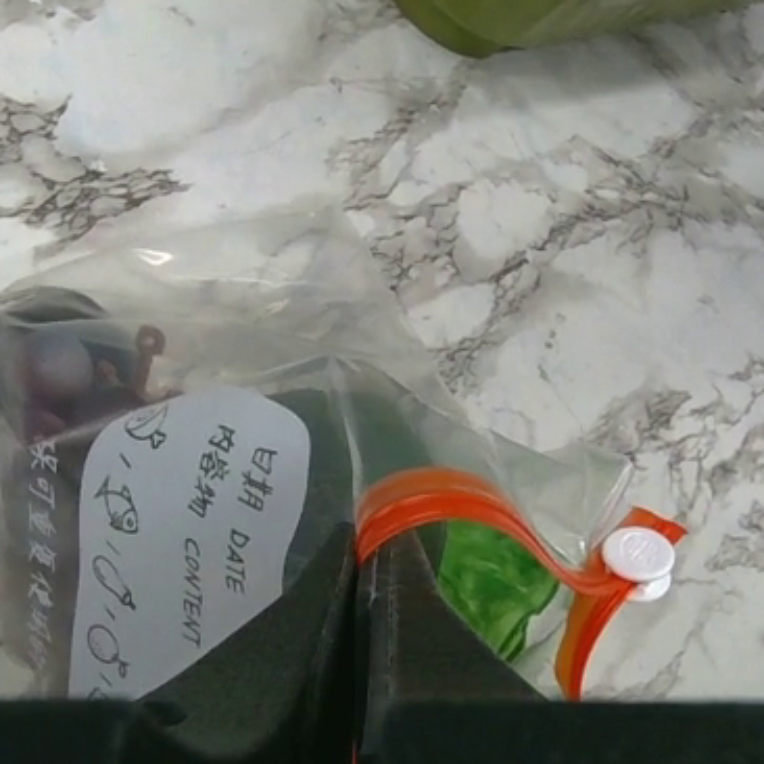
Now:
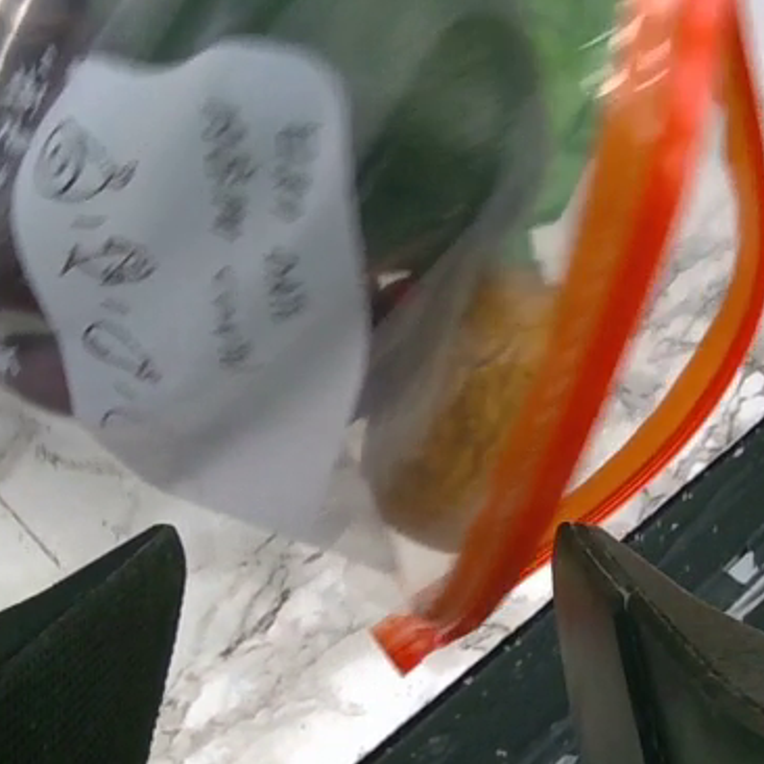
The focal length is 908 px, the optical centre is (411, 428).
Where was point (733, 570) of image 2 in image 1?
out of view
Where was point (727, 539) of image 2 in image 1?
out of view
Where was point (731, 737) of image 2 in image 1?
on the gripper
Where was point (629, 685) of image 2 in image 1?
on the gripper
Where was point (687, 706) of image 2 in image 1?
on the gripper
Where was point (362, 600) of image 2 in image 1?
out of view
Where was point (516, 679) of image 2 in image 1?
out of view
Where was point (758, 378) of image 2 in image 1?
out of view
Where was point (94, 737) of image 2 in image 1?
on the gripper
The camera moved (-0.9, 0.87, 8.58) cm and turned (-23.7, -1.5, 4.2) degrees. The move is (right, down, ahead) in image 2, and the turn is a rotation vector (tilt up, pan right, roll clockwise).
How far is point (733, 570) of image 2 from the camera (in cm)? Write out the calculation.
In image 1: out of view, so can't triangulate
Depth ≈ 40.8 cm
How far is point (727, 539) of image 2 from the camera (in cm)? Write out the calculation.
In image 1: out of view, so can't triangulate
Depth ≈ 40.4 cm
